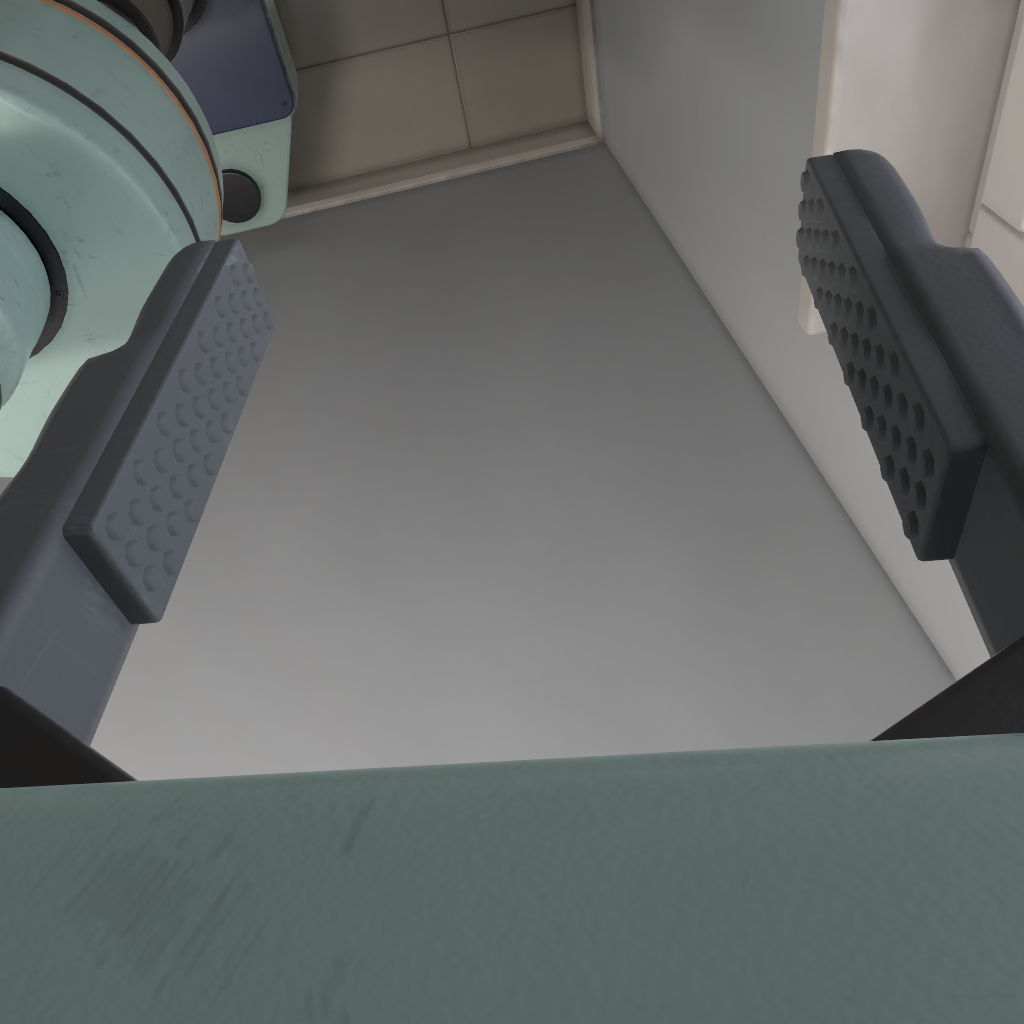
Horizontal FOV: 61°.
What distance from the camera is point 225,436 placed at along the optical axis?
11.8 centimetres

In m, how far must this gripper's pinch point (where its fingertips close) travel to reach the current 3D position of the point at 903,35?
0.704

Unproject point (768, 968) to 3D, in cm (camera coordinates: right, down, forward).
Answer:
(1.0, 1.9, 3.5)

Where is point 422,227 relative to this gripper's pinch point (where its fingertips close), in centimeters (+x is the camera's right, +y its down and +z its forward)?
(-17.7, -51.9, 157.4)

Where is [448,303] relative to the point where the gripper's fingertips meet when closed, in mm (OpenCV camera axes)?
(-110, -319, 1362)

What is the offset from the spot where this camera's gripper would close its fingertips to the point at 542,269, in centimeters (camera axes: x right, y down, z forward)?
(5.2, -38.5, 139.0)

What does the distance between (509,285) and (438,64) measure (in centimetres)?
60.7

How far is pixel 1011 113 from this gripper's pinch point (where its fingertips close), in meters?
0.722

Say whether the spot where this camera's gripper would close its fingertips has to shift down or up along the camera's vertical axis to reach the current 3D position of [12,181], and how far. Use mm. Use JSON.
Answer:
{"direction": "up", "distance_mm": 186}

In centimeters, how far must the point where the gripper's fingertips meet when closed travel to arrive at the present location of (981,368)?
6.9

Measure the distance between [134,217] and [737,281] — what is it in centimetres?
84.0

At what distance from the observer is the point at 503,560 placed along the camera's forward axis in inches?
41.62

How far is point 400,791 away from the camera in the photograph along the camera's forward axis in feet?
0.144

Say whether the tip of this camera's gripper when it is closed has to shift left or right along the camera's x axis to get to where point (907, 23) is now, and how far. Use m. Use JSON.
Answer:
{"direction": "right", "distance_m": 0.303}

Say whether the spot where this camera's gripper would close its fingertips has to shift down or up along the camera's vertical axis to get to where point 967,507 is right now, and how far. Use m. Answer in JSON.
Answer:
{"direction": "down", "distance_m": 0.039}

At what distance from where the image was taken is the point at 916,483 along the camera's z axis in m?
0.084

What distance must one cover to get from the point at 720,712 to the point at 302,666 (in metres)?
0.466

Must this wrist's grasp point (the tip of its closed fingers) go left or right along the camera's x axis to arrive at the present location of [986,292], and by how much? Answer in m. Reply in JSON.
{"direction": "right", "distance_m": 0.048}

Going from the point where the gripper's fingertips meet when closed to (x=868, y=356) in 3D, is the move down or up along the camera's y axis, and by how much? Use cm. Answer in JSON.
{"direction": "down", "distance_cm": 2.2}

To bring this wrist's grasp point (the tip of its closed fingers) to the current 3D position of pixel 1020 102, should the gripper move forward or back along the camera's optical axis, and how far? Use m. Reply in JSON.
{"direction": "forward", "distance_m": 0.533}
